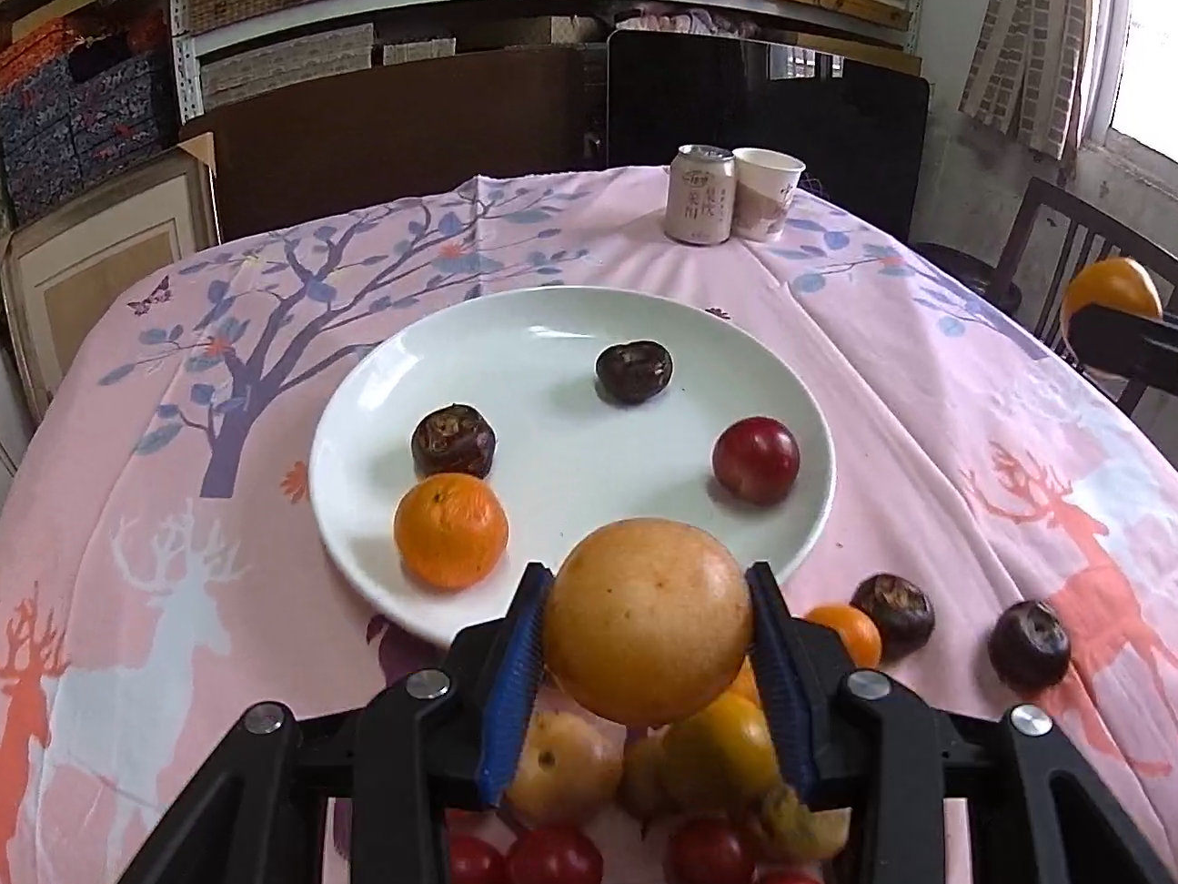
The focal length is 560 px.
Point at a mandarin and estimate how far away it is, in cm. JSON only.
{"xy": [452, 532], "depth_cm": 20.3}
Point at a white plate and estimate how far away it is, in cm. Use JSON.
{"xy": [564, 389], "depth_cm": 32.8}
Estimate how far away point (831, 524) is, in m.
0.275
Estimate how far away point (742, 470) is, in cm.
25.3
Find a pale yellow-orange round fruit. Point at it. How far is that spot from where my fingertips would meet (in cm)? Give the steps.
Where the fingertips would meet: pixel (645, 587), depth ≈ 13.1 cm
Pale yellow-orange round fruit: pixel (648, 621), depth ≈ 9.5 cm
Forward = object depth - fingertip depth = 9.5 - 13.1 = -3.6 cm
Right of the fingertips ≈ 0.1 cm
Down from the fingertips ≈ -0.3 cm
Distance = sqrt(forward^2 + right^2 + down^2) = sqrt((-3.6)^2 + 0.1^2 + (-0.3)^2) = 3.6 cm
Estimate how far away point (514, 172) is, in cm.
112.2
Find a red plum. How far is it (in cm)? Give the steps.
Location: (755, 459)
Edges: (741, 503), (771, 418)
Span in pixels = sqrt((771 - 741)^2 + (503 - 418)^2) = 90 px
Physical span ≈ 4.2 cm
Depth = focal length * physical span / span in pixels = 560 * 4.2 / 90 = 26.1 cm
